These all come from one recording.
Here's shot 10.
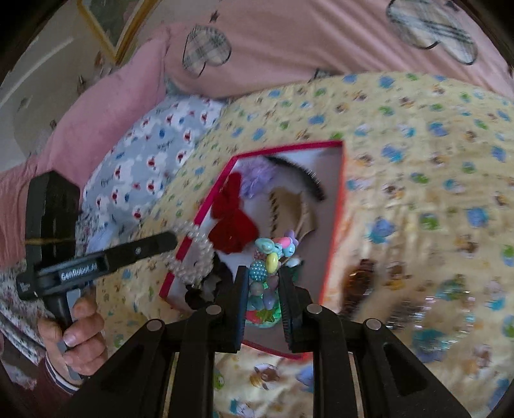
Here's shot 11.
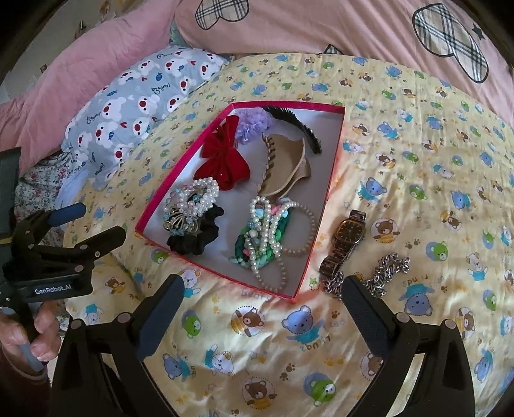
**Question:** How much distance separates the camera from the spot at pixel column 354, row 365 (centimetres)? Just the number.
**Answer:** 10.6

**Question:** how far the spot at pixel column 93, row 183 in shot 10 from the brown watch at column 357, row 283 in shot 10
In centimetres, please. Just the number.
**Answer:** 69.4

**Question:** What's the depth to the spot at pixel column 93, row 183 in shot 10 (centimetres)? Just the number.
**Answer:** 44.0

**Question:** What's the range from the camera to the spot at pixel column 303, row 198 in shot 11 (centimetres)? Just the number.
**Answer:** 21.4

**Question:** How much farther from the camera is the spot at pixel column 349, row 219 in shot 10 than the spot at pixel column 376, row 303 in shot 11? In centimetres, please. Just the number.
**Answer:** 14.4

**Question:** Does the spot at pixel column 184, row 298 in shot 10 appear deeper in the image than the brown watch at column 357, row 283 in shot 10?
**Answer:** yep

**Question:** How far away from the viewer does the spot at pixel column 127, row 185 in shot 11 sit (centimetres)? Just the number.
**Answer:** 32.7

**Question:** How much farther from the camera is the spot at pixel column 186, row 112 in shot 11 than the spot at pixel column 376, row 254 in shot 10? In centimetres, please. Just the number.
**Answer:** 25.0

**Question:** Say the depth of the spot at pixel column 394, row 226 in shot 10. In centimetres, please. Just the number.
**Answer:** 18.3

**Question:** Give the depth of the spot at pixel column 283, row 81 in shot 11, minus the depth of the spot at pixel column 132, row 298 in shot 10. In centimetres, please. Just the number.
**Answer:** 4.7

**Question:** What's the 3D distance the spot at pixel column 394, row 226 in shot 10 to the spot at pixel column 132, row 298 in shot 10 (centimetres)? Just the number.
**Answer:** 44.0

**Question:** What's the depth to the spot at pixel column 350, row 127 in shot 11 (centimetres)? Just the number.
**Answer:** 26.4

